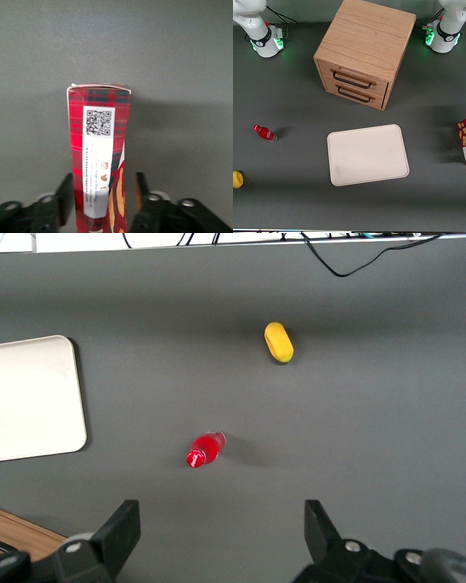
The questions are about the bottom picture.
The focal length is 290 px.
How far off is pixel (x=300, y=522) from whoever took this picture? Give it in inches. 25.7 inches
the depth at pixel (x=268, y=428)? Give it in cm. 63.4 centimetres
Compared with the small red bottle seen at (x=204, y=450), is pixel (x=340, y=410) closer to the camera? no
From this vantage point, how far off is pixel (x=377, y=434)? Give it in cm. 61.7 centimetres
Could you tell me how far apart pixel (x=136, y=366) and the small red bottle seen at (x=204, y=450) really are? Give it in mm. 280 millimetres
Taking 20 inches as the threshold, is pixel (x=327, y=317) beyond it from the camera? yes
